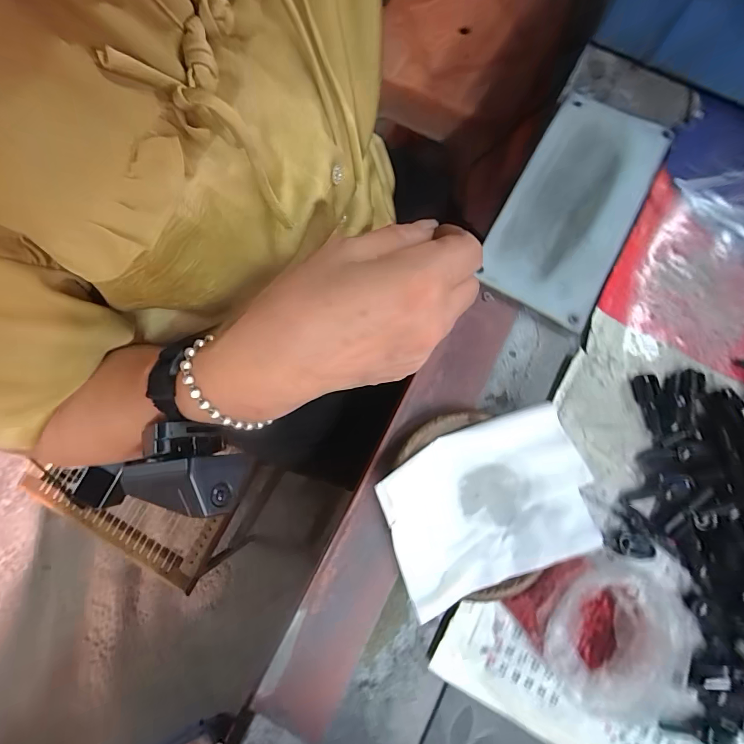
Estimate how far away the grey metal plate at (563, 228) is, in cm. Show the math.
Edge pixels: (616, 109), (523, 306)
Actual size ≈ 17.7 cm
Size in the image = √((616 - 523)² + (306 - 109)²) = 218 px
Focal length ≈ 370 px
Depth = focal length × actual size / size in the image = 370 × 17.7 / 218 = 30.0 cm
